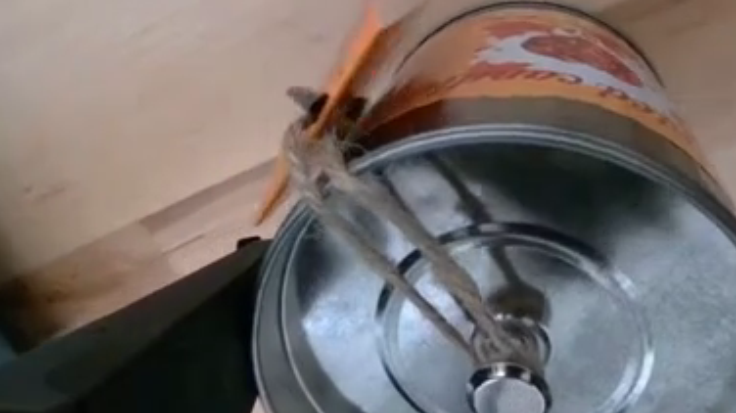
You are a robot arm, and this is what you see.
How distant is the metal tin near [509, 316] from the gripper fingertips in inches? A rough figure will do.
Answer:
1
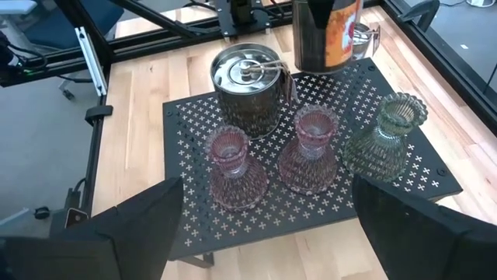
How distant is the silvery metal cup-like holder near [248, 89] from the gripper fingertips in inches? A rough figure will do.
Answer:
6
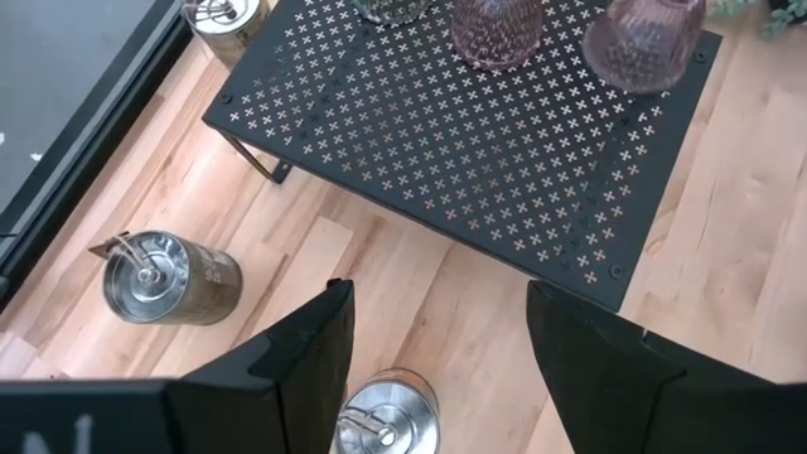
How distant is the silvery holder near [383, 416] from the gripper fingertips in inches? A rough figure will do.
Answer:
8
